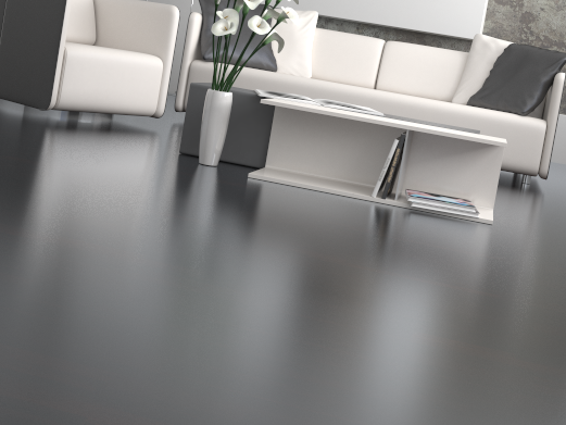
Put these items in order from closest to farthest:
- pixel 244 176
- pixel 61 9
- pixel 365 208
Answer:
pixel 365 208, pixel 244 176, pixel 61 9

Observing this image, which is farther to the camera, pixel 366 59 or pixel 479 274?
pixel 366 59

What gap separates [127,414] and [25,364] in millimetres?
212

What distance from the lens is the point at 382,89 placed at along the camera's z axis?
6.03 meters

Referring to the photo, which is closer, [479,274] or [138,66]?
[479,274]

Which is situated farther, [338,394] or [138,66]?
[138,66]

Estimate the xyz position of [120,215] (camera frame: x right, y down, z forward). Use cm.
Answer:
(-44, 1, 264)

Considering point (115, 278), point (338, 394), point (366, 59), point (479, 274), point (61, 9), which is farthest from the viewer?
point (366, 59)

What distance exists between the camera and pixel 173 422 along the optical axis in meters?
1.33

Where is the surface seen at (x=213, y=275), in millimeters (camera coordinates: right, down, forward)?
(-153, 137, 2158)

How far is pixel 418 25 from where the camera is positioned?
7739 mm

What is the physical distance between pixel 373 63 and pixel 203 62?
1.11 metres

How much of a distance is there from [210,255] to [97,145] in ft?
6.00

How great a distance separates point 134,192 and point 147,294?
45.1 inches

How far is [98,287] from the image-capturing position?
1.91 meters

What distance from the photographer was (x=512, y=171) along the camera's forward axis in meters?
5.39

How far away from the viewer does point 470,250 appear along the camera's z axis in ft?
9.86

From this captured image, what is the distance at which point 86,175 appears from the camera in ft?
10.5

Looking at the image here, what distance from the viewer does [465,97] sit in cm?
582

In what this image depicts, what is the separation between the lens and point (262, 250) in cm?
250

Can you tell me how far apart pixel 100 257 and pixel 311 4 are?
6.11m

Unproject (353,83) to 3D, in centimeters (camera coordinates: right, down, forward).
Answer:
(45, -82, 605)

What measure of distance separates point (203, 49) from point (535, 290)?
11.6ft
